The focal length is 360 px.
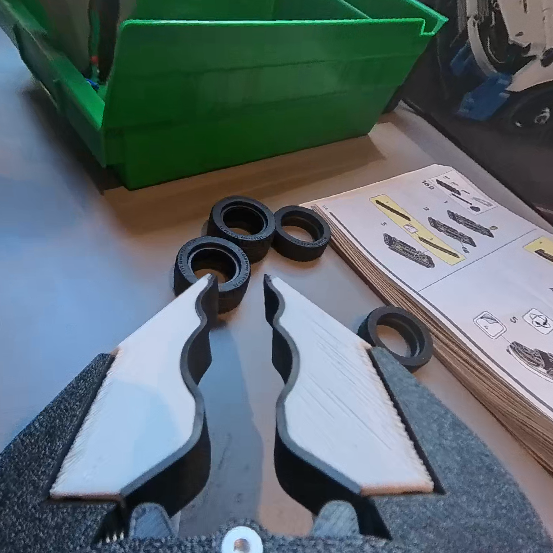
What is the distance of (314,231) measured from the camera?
0.27 m

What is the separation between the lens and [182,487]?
64mm

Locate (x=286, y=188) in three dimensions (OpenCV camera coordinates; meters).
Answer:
(0.006, -0.069, 0.307)

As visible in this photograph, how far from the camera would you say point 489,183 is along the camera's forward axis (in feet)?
1.33

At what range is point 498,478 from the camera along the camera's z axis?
6.6 centimetres

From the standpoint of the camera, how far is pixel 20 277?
18.7cm

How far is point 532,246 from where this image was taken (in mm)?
318

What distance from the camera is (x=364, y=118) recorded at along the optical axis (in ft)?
1.23

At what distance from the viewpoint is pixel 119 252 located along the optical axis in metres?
0.22

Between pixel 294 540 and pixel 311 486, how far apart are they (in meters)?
0.02

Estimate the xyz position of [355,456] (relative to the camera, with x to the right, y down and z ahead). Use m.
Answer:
(0.015, 0.035, 0.067)

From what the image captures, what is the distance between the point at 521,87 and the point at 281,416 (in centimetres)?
43.5

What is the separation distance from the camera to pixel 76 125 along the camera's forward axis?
0.767 feet

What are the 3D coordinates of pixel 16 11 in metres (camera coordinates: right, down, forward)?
(-0.184, -0.183, 0.261)

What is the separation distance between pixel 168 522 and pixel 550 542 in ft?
0.20
